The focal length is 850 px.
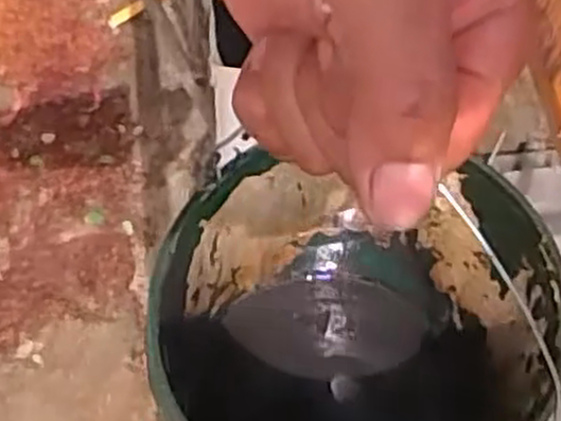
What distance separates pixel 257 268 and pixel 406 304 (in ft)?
0.31

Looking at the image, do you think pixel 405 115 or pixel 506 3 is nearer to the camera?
pixel 405 115

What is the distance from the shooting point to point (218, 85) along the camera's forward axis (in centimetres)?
66.3

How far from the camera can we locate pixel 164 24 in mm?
2808

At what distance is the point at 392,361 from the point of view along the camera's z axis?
514 millimetres

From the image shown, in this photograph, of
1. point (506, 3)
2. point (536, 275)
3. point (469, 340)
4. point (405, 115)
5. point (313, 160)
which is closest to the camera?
point (405, 115)

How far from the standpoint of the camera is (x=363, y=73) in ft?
0.63

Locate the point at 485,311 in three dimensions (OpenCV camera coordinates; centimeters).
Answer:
(10.6, 5.2, 43.7)

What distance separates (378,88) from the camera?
7.42 inches

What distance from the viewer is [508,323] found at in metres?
0.41

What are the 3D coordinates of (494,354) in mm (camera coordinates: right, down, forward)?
(109, 73, 426)

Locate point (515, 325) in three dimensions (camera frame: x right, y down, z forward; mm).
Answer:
(113, 55, 401)

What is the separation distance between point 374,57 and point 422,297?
0.32m

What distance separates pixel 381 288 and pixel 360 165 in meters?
0.33

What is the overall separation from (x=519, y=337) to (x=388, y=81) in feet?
0.81

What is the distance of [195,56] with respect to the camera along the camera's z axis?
276.4cm

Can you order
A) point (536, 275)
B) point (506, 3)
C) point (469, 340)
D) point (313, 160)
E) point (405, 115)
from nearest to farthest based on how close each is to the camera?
point (405, 115) < point (506, 3) < point (313, 160) < point (536, 275) < point (469, 340)

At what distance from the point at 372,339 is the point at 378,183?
0.34 meters

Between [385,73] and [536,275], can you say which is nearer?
[385,73]

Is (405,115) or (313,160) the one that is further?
(313,160)

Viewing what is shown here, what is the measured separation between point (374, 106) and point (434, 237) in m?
0.26

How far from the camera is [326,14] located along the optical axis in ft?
0.65

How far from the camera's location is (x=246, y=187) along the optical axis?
0.40m
